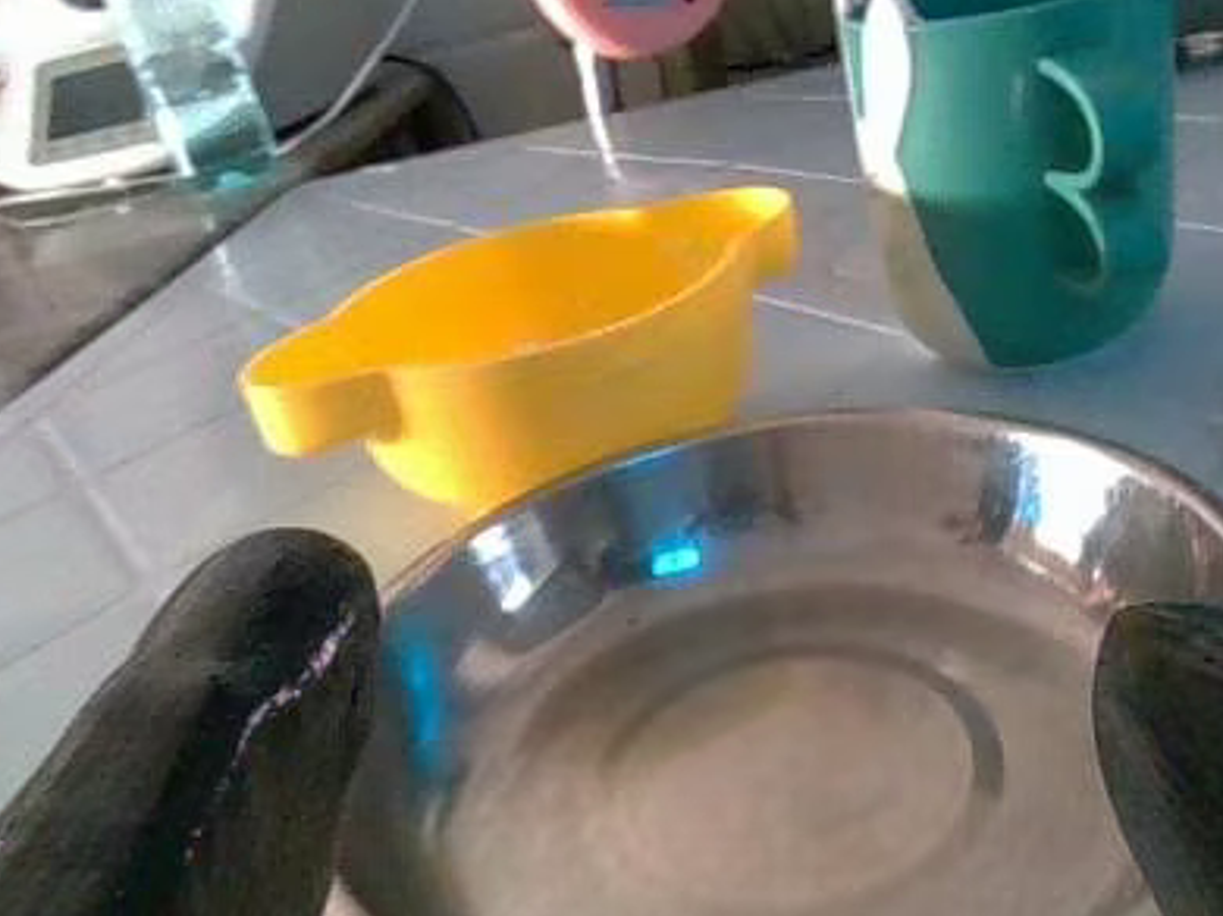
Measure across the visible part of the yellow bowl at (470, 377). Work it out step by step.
True size ≈ 14.1 cm
Edges: (273, 449), (794, 259)
Size in the image = sqrt((794 - 273)^2 + (449 - 259)^2) = 555 px
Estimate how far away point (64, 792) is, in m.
0.07
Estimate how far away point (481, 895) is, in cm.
21.0
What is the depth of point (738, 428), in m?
0.28
